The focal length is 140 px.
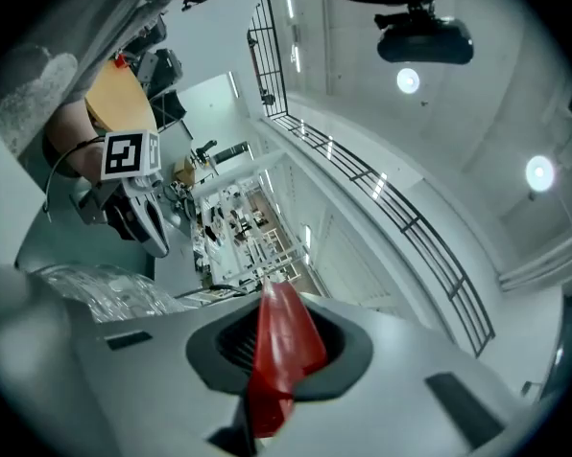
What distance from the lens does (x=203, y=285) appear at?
212.0 cm

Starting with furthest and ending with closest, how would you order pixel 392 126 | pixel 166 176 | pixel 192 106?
pixel 192 106, pixel 392 126, pixel 166 176

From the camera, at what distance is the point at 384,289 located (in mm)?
2197

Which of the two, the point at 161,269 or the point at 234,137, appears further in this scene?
the point at 234,137

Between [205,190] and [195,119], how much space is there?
402.2cm

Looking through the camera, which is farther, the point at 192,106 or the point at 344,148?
the point at 192,106

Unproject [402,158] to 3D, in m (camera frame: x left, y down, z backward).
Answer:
(-2.865, -1.687, -2.778)

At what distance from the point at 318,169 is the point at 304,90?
6.698 meters

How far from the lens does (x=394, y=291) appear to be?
4.988 feet

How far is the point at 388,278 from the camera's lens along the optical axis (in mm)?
1580

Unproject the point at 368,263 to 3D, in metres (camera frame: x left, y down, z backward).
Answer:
(-1.495, 0.653, -2.419)

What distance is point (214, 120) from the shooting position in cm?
449.0

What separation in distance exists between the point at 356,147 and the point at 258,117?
3497 millimetres

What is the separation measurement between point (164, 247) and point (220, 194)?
2.916m

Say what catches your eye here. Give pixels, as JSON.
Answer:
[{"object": "handle", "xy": [281, 333]}]

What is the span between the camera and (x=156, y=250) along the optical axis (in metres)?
0.174

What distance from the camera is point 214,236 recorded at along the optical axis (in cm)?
248.5

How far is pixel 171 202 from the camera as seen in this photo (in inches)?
80.18
